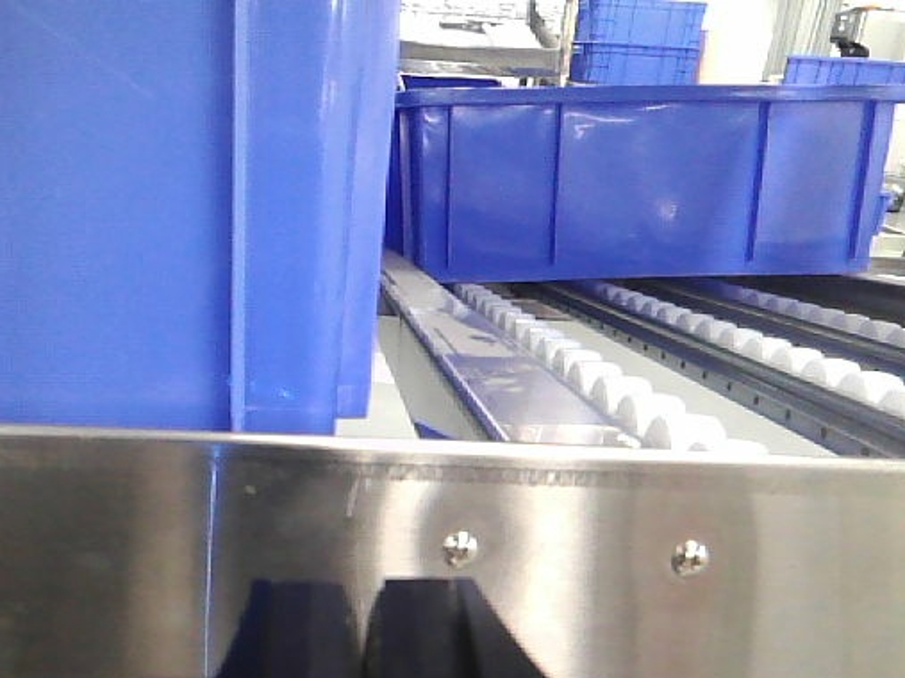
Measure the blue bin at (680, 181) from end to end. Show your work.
Real size ≈ 47.7 cm
Endpoints: (402, 186), (880, 178)
Size in the image = √((880 − 402)² + (186 − 178)²) = 478 px
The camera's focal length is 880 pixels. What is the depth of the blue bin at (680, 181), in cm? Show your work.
Depth = focal length × real size / size in the image = 880 × 47.7 / 478 = 87.8 cm
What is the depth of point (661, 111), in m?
0.825
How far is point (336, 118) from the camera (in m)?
0.220
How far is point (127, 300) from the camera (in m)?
0.232
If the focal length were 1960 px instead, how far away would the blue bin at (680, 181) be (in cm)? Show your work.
Depth = focal length × real size / size in the image = 1960 × 47.7 / 478 = 195.6 cm
